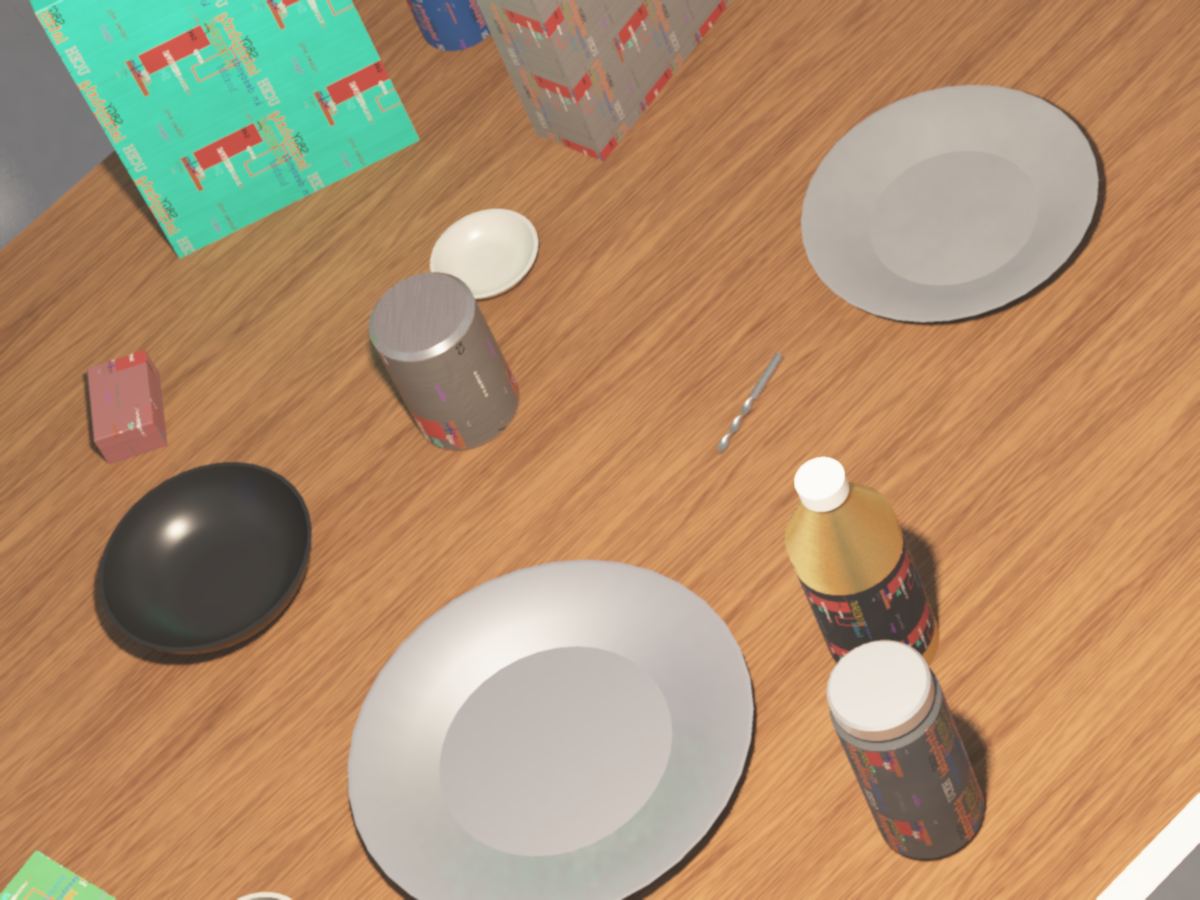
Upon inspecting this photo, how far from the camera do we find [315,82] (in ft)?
8.58

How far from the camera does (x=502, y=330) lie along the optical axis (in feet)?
8.41

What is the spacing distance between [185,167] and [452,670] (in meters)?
0.46

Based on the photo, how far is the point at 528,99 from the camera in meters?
2.62

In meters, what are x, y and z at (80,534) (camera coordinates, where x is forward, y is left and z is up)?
(2.563, 0.361, -0.059)

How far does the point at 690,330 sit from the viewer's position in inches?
99.12

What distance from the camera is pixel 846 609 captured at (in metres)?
2.23

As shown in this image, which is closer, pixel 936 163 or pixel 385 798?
pixel 385 798

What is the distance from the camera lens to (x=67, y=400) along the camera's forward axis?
264.0cm

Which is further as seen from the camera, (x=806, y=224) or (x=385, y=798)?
(x=806, y=224)

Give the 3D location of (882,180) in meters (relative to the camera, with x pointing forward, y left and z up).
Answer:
(2.540, -0.194, 0.185)

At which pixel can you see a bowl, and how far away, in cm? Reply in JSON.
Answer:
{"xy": [487, 251], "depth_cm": 260.5}

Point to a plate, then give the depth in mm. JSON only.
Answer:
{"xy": [551, 737], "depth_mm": 2350}

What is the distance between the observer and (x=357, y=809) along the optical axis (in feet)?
7.68

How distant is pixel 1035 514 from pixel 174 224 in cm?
69.3

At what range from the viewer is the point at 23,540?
2575 mm

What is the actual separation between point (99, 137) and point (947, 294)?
1.68 metres

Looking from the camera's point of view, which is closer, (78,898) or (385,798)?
(78,898)

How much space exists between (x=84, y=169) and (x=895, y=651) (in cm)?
196.3
